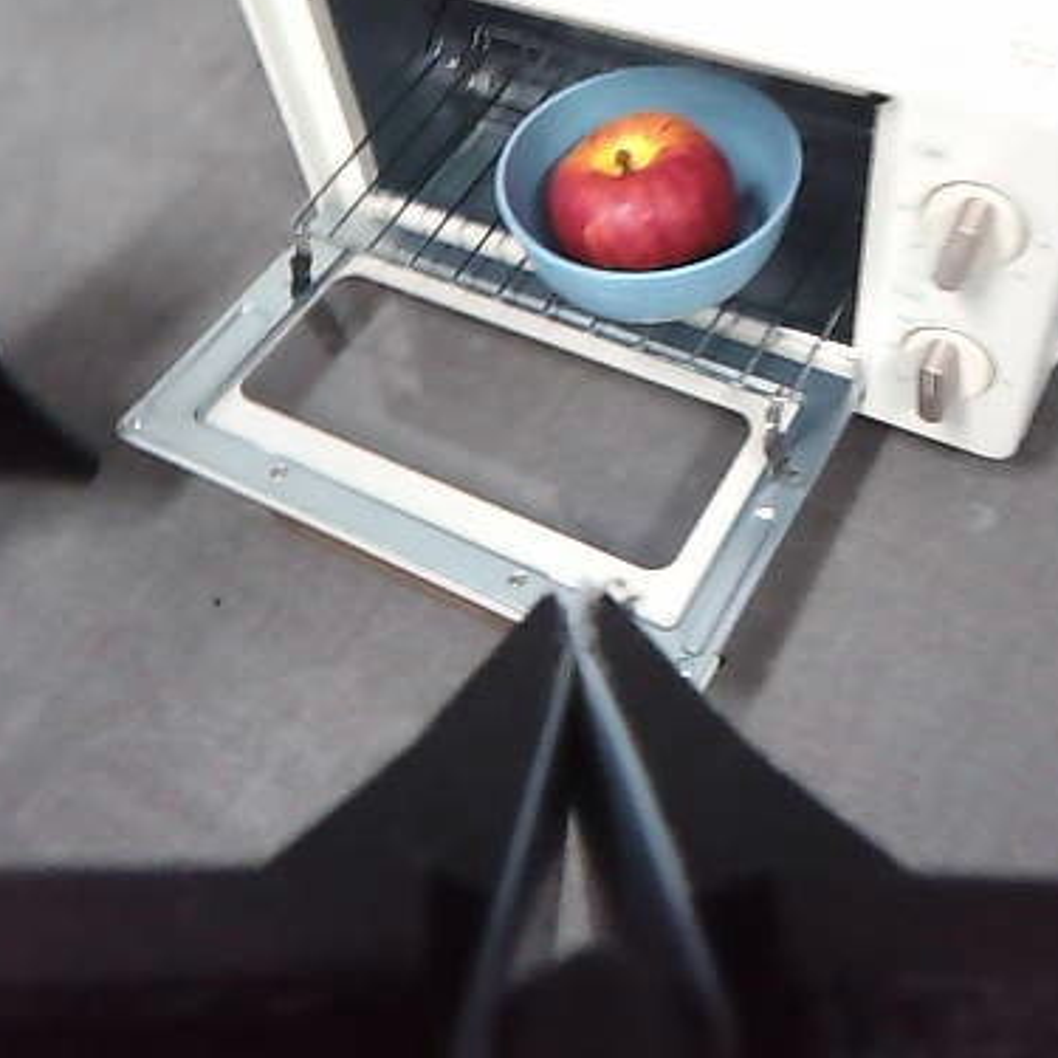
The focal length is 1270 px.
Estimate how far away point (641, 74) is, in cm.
52.0
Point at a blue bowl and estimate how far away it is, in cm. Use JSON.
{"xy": [650, 294], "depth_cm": 48.6}
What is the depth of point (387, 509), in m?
0.53
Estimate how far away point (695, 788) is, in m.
0.09
